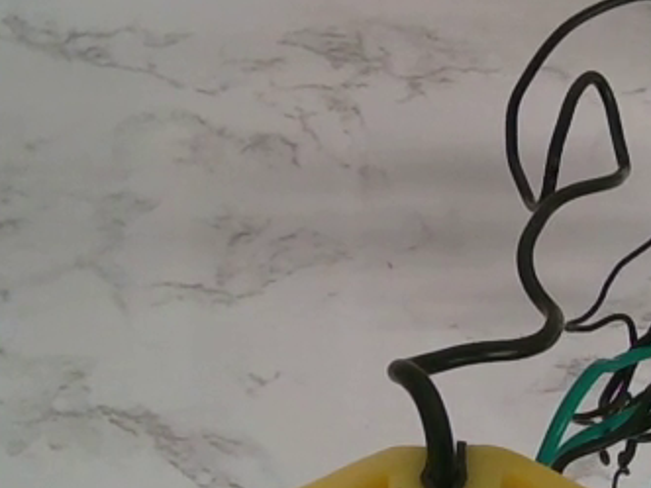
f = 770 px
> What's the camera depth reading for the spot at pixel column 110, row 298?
Estimated at 32.8 cm.
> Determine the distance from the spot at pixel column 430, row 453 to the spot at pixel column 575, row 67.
Somewhere around 30.1 cm.
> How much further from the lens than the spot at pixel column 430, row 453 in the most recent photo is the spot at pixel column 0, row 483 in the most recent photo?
About 22.5 cm further away.
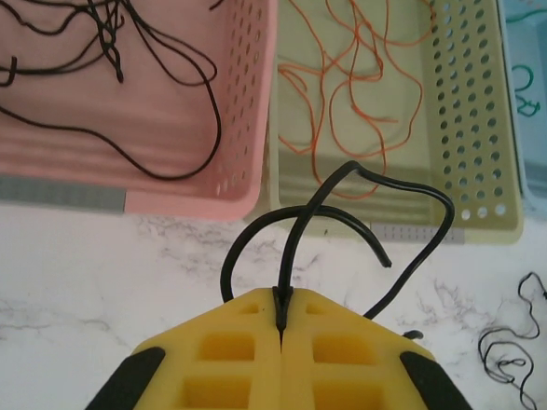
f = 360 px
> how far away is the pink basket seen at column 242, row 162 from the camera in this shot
20.8 cm.
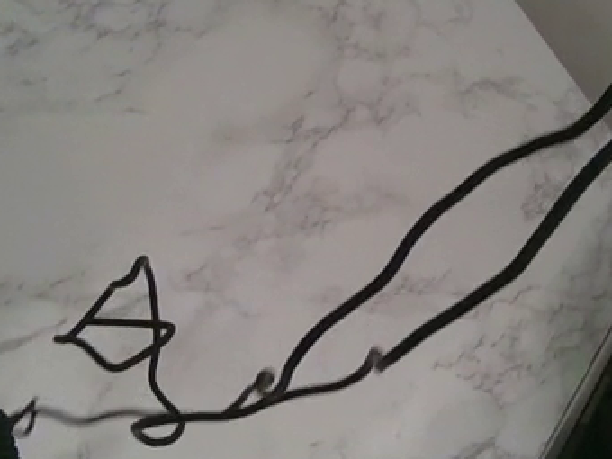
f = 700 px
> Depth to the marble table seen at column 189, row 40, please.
Approximately 38.3 cm.
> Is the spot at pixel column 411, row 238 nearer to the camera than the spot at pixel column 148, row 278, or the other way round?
The spot at pixel column 148, row 278, it seems.
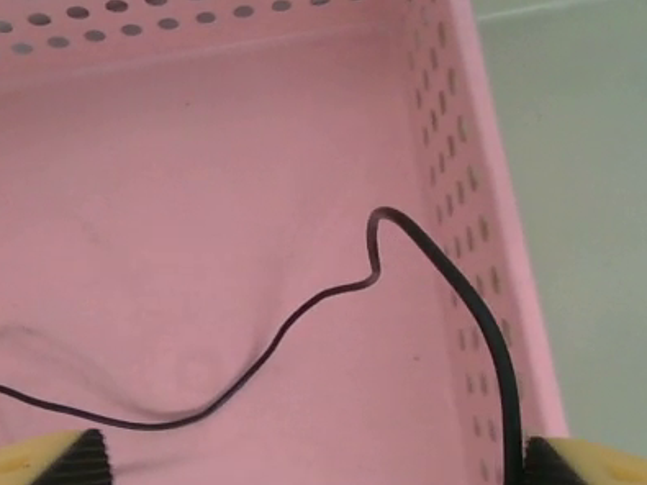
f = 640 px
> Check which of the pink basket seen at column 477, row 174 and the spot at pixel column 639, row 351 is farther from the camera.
I think the spot at pixel column 639, row 351.
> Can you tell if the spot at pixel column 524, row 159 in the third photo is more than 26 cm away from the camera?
Yep.
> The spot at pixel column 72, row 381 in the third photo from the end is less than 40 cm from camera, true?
Yep.
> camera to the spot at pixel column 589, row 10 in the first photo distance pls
Maybe 35.5 cm.
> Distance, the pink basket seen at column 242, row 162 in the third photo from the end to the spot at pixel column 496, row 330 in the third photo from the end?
It's about 32.0 cm.
